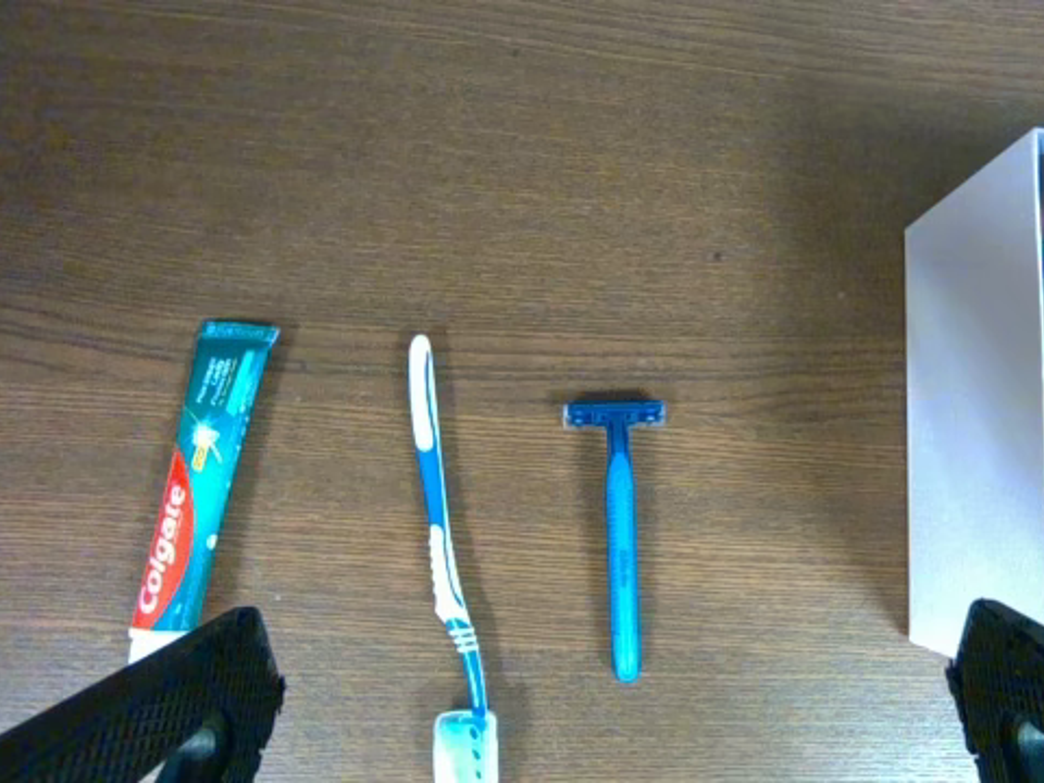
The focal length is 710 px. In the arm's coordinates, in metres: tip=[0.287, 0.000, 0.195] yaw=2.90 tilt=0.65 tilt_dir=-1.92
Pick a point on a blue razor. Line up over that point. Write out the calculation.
Blue razor: pixel (616, 416)
Going straight down, the gripper lands at: (577, 568)
Offset right in the image ≈ 0.014 m
Offset up in the image ≈ 0.063 m
Image right, in the arm's axes = (cos(yaw), sin(yaw)) = (cos(2.90), sin(2.90)) = (-0.971, 0.239)
Image up, in the arm's axes = (-sin(yaw), cos(yaw)) = (-0.239, -0.971)
Move = offset right × image right + offset up × image up = 0.014 × (-0.971, 0.239) + 0.063 × (-0.239, -0.971) = (-0.029, -0.058) m
Target = tip + move = (0.287, 0.000) + (-0.029, -0.058) = (0.258, -0.058) m
Distance to move = √((-0.029)² + (-0.058)²) = 0.065 m
Lined up before the move (within 0.02 m)? 0.065 ≥ 0.02, so no
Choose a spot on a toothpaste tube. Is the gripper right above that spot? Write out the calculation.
Toothpaste tube: pixel (235, 344)
Going straight down, the gripper lands at: (577, 568)
Offset right in the image ≈ -0.143 m
Offset up in the image ≈ 0.088 m
Image right, in the arm's axes = (cos(yaw), sin(yaw)) = (cos(2.90), sin(2.90)) = (-0.971, 0.239)
Image up, in the arm's axes = (-sin(yaw), cos(yaw)) = (-0.239, -0.971)
Move = offset right × image right + offset up × image up = -0.143 × (-0.971, 0.239) + 0.088 × (-0.239, -0.971) = (0.118, -0.120) m
Target = tip + move = (0.287, 0.000) + (0.118, -0.120) = (0.405, -0.120) m
Distance to move = √(0.118² + (-0.120)²) = 0.168 m
Lined up (within 0.02 m)? 0.168 ≥ 0.02, so no
